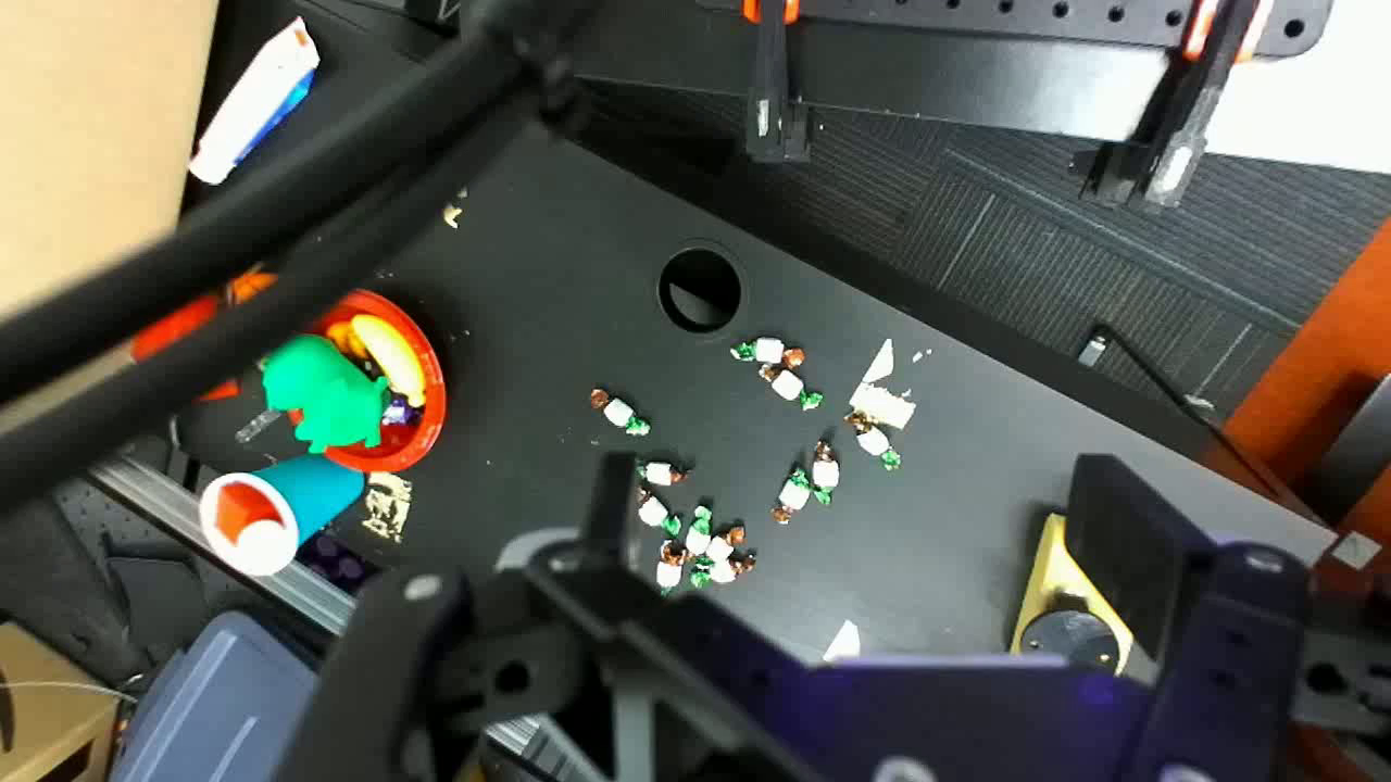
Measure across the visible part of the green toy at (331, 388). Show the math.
Real size ≈ 7.8 cm
Edges: (299, 439), (350, 360)
Size in the image = √((350 − 299)² + (439 − 360)²) = 94 px
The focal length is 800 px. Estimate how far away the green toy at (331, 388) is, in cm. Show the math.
Depth = focal length × real size ÷ size in the image = 800 × 7.8 ÷ 94 = 66.4 cm
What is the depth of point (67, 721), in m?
0.826
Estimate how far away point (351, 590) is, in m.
0.852
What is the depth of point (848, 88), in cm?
54.1
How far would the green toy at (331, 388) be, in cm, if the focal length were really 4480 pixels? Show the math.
Depth = focal length × real size ÷ size in the image = 4480 × 7.8 ÷ 94 = 371.7 cm
